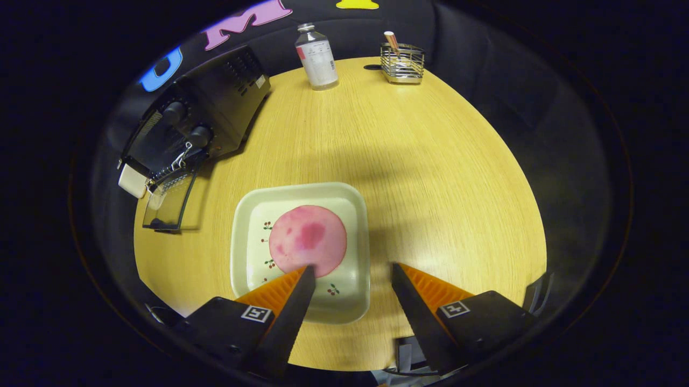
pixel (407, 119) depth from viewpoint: 21.8 centimeters
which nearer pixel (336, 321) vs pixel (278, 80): Pixel (336, 321)
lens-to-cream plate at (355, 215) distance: 17.9 centimeters
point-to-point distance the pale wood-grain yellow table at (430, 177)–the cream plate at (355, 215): 9.7 centimeters
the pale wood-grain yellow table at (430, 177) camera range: 18.1 centimeters
